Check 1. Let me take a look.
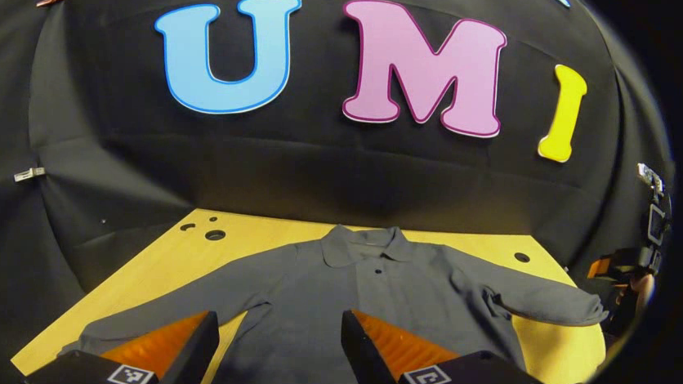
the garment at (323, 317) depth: 38.1 cm
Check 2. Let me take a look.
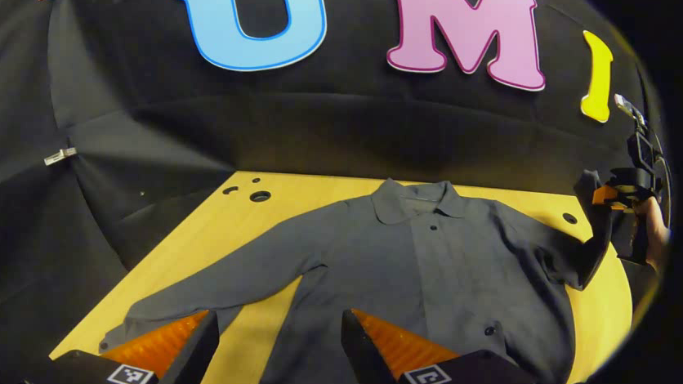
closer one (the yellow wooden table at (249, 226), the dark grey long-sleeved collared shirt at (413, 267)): The dark grey long-sleeved collared shirt
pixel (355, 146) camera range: 61.6 cm
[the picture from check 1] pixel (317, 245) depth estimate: 59.0 cm
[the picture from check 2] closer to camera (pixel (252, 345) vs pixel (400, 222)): Pixel (252, 345)
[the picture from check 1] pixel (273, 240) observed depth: 61.4 cm
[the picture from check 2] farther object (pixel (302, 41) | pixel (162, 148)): Pixel (162, 148)
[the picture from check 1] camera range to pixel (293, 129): 54.7 cm
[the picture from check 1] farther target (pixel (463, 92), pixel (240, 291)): Pixel (463, 92)
